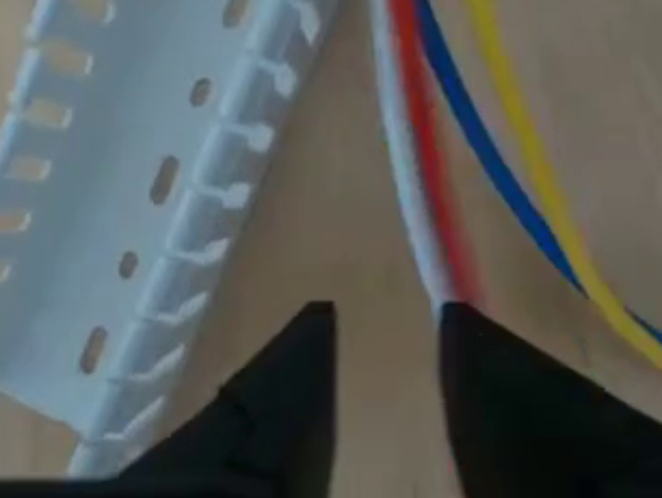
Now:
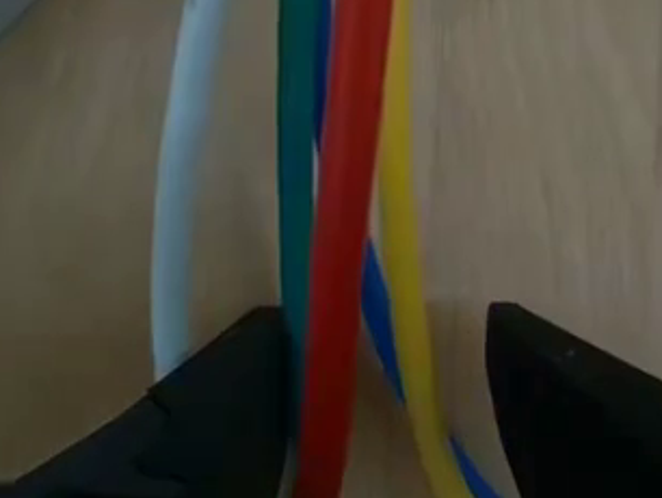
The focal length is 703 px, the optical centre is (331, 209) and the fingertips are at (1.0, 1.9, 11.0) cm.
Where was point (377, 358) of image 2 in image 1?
[551, 263]
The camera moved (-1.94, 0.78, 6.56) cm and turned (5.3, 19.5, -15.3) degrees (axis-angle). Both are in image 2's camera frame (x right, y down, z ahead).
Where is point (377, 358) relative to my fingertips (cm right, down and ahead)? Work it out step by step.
Match in image 1: (551, 263)
Lens distortion: small
Corrected for the turn = (551, 263) rotated by (-5.3, -19.5, 15.3) degrees = (279, 349)
Disparity in x = 279 - 377 = -98 px
Pixels from centre = 279 - 331 = -52 px
Depth = (focal length * move right - pixels from centre * move ahead) / disparity = (703 * (-1.94) - (-52) * 6.56) / (-98) = (-1363.82 - (-341.12)) / (-98) = -1022.7 / (-98) = 10.4 cm
Right of the camera = (x - centre x) * depth / focal length = (377 - 331) * 10.4 / 703 = 0.7 cm
Down from the camera = (y - centre y) * depth / focal length = (358 - 209) * 10.4 / 703 = 2.2 cm
Offset = (right, down, depth) - fingertips = (0.7, 2.2, 10.4) - (1.0, 1.9, 11.0) = (-0.3, 0.3, -0.6) cm
Is that point where the fingertips would close? yes
